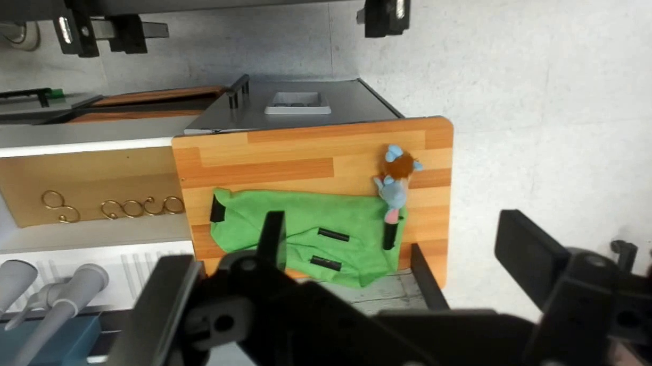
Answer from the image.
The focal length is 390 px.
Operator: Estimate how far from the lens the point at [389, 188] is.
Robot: 0.514m
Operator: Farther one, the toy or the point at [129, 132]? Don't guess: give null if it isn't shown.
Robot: the point at [129, 132]
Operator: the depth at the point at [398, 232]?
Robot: 0.564m
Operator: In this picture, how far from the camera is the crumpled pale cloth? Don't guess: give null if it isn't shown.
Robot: null
